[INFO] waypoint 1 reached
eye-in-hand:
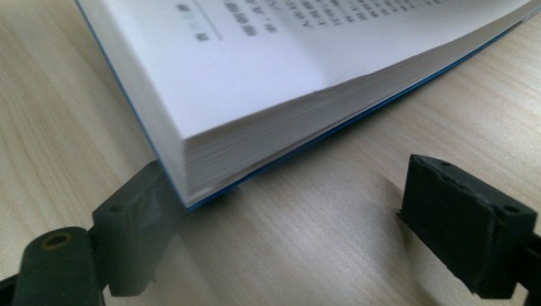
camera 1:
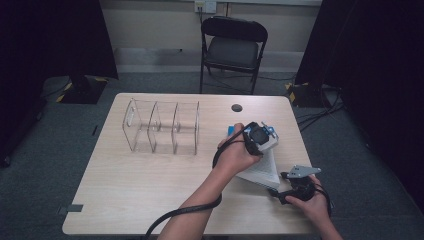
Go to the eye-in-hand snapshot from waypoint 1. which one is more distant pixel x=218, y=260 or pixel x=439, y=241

Pixel x=218, y=260

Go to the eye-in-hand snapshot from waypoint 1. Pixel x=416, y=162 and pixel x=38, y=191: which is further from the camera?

Pixel x=38, y=191

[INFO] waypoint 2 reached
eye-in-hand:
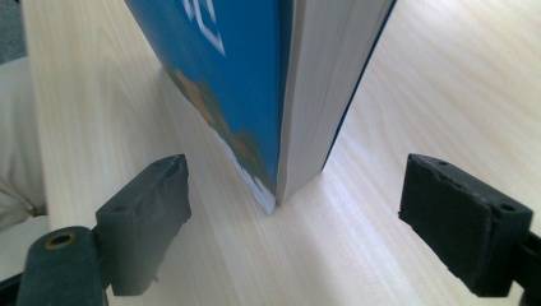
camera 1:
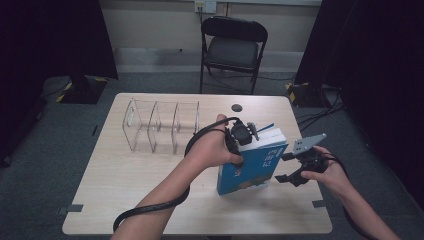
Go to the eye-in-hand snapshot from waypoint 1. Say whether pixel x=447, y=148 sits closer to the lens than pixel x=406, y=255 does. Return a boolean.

False

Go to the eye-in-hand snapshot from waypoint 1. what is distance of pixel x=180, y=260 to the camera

0.096 meters

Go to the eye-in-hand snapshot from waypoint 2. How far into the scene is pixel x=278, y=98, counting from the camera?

0.091 meters

